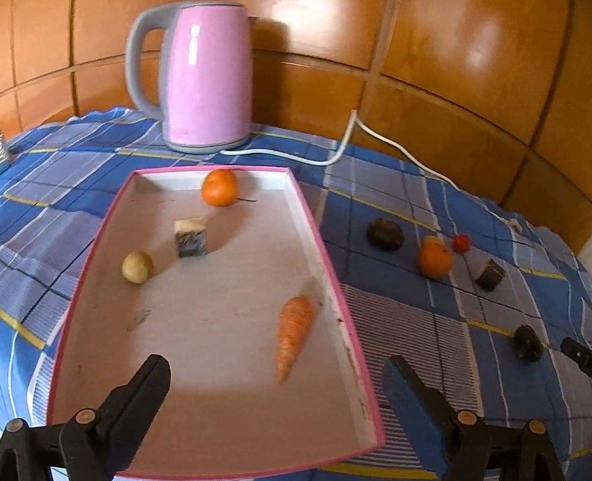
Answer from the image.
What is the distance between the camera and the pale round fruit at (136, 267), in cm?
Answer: 18.3
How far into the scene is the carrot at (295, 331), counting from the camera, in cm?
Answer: 17.2
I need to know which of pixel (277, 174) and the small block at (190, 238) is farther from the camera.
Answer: pixel (277, 174)
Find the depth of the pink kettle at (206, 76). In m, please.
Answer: 0.324
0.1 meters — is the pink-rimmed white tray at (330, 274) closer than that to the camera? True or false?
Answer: false
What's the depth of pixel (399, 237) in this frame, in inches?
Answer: 11.3
